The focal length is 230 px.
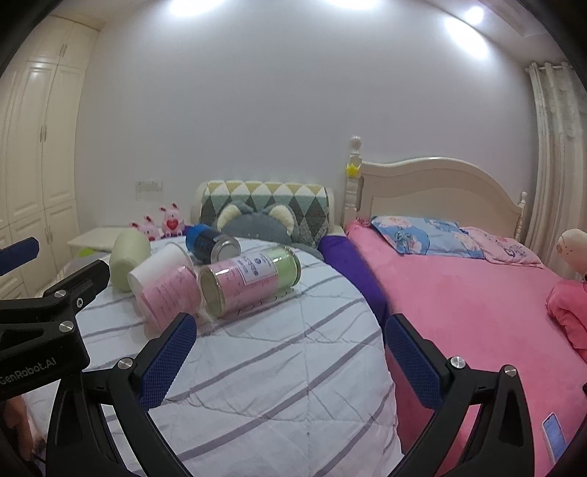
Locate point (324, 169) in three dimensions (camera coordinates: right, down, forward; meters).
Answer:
(0.196, -0.460, 1.204)

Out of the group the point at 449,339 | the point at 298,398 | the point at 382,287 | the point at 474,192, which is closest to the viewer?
the point at 298,398

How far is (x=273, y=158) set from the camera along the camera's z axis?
46.91 inches

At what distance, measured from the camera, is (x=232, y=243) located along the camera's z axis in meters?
0.38

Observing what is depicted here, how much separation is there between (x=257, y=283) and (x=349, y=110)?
120.6 cm

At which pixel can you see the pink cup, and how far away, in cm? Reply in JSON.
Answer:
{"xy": [169, 295], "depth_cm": 22.3}

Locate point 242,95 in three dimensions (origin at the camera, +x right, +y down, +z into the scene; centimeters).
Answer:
(-26.4, -88.4, 104.5)

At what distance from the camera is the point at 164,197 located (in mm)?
1289

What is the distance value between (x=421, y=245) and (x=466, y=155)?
34.66 inches

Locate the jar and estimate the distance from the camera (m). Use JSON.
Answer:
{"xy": [250, 281], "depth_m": 0.267}

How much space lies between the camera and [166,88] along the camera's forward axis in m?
1.00

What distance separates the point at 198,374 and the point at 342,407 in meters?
0.13

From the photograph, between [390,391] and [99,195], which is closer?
[390,391]

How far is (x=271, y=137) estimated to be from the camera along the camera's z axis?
1146mm

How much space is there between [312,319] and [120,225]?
173.4 centimetres

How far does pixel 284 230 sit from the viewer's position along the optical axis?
3.294 ft

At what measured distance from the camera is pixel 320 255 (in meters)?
0.91

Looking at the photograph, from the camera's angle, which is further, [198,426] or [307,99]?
[307,99]

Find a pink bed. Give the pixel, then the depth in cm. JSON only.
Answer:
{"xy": [477, 294], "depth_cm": 58.9}

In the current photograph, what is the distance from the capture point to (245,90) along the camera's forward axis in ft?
3.39
